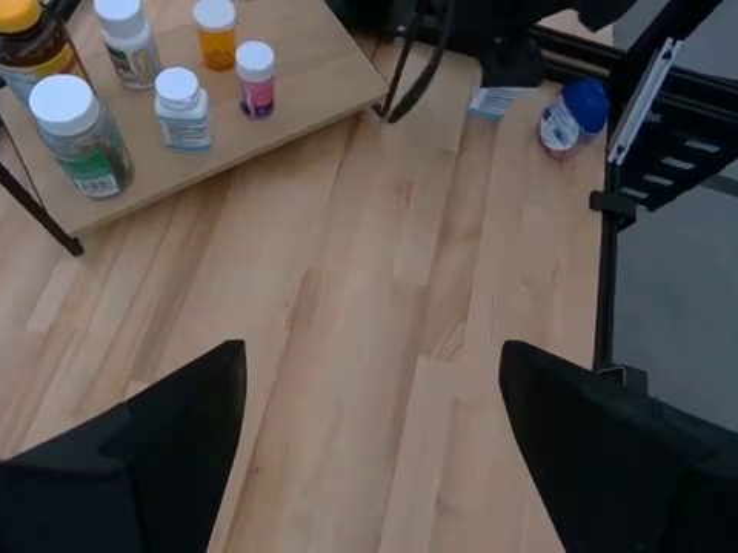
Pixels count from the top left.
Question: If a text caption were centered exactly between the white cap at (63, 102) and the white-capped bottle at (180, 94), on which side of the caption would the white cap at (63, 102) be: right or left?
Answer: Left

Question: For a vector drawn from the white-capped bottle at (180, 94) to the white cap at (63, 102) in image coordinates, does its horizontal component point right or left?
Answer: Left

